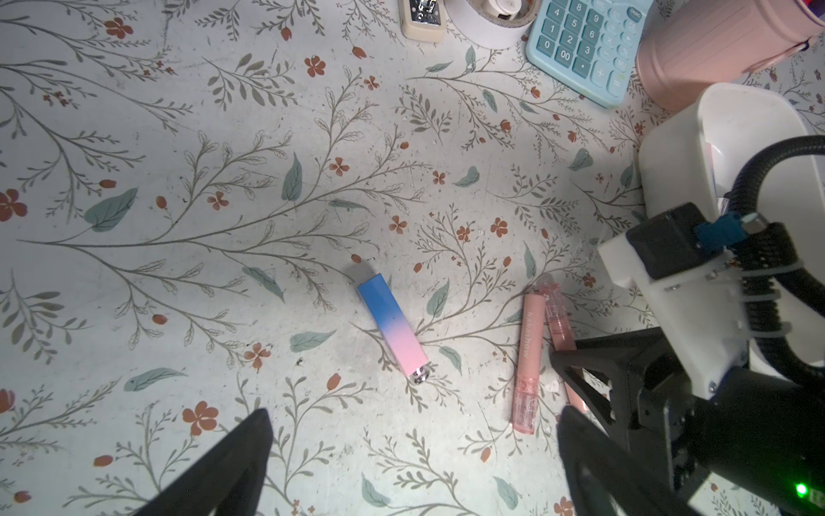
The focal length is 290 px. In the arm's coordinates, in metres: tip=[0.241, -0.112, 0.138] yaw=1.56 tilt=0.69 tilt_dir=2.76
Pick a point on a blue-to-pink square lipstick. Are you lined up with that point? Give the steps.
Blue-to-pink square lipstick: pixel (392, 328)
Going straight down, the gripper lands at: (364, 360)
Offset right in the image ≈ 0.016 m
Offset up in the image ≈ 0.022 m
Image right, in the arm's axes = (cos(yaw), sin(yaw)) = (cos(1.56), sin(1.56)) = (0.011, 1.000)
Image up, in the arm's axes = (-sin(yaw), cos(yaw)) = (-1.000, 0.011)
Move = offset right × image right + offset up × image up = 0.016 × (0.011, 1.000) + 0.022 × (-1.000, 0.011) = (-0.022, 0.016) m
Target = tip + move = (0.241, -0.112) + (-0.022, 0.016) = (0.219, -0.096) m
Distance to move = √((-0.022)² + 0.016²) = 0.027 m
Lined up (within 0.02 m)? 0.027 ≥ 0.02, so no
